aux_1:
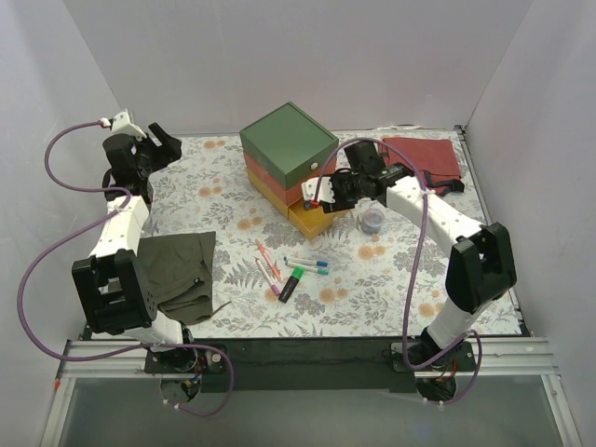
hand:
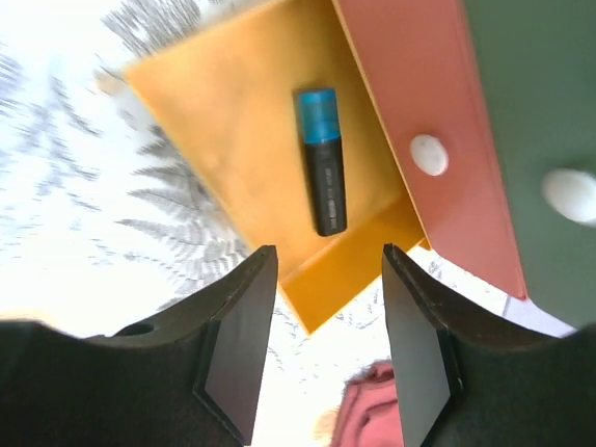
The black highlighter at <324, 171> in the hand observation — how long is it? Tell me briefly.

105 millimeters, roughly.

